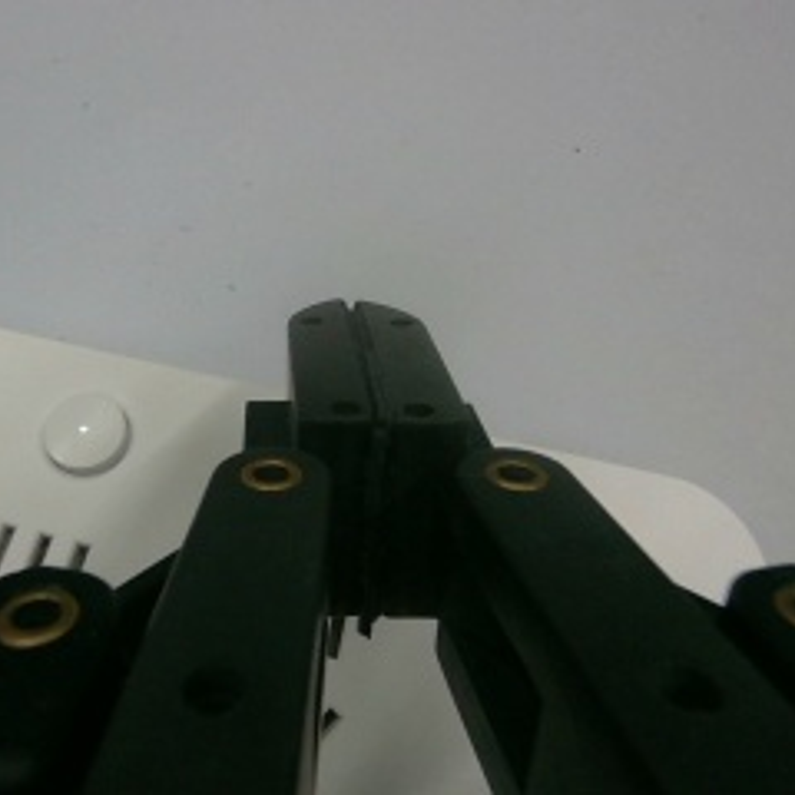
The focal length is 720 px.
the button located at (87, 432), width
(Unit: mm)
14
